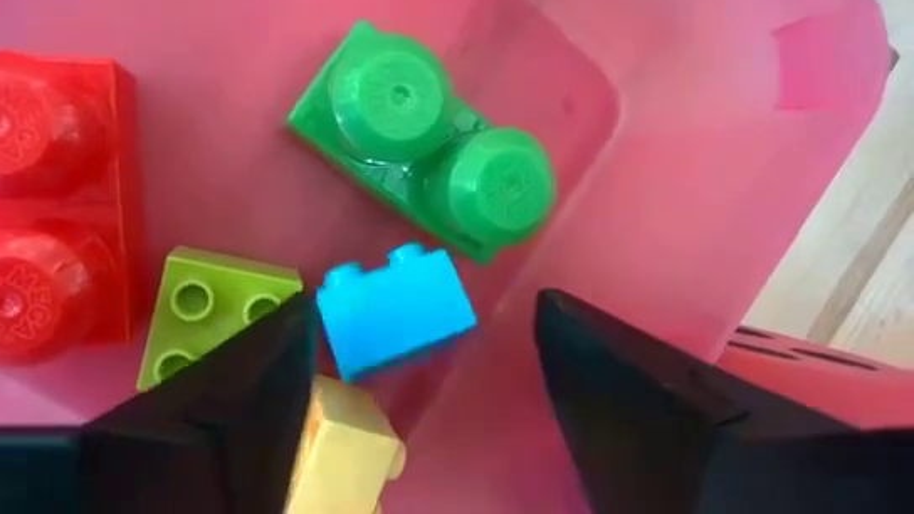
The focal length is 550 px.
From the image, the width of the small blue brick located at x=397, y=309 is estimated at 0.021 meters.
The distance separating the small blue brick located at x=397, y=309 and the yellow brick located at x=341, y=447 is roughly 0.033 meters.
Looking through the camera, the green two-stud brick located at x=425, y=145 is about 0.116 meters away.
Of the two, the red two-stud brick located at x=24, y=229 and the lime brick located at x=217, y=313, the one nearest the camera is the red two-stud brick.
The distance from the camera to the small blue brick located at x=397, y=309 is 0.126 meters.
